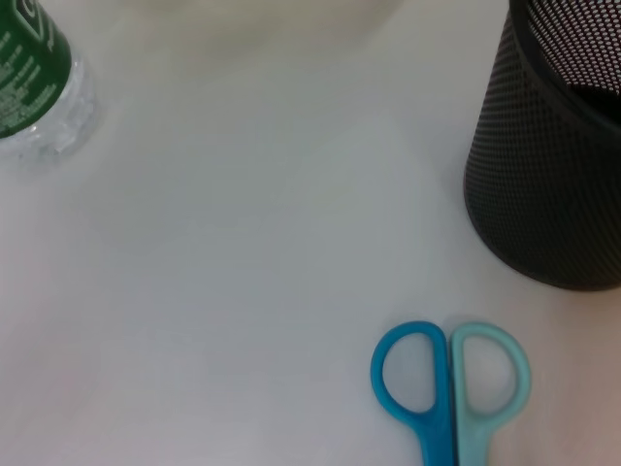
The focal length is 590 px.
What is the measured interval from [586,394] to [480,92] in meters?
0.123

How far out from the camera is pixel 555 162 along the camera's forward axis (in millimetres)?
144

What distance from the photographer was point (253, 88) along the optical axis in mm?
258

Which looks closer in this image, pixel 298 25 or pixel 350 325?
pixel 350 325

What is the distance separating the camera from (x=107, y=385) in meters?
0.220

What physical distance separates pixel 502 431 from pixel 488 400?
11mm

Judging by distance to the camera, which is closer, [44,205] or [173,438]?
[173,438]

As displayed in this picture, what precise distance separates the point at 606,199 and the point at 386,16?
15.3cm

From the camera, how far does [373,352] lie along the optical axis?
21.1 cm

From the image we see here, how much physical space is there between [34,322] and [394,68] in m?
0.179

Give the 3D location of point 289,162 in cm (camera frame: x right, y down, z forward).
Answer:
(-1.1, -3.0, 24.3)

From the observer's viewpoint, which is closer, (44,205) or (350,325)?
(350,325)

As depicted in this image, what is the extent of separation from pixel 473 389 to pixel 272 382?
0.231 feet

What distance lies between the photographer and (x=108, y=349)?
225 mm

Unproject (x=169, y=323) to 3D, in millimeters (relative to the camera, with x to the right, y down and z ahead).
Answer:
(-56, 34, 225)

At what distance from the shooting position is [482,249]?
0.724 ft

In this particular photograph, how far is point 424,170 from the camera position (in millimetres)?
234

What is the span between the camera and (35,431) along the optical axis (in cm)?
21.7

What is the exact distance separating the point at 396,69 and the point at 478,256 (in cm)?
8.9

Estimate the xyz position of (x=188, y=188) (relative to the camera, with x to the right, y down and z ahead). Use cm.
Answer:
(-5.3, -1.9, 24.4)

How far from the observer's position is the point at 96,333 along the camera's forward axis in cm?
22.7
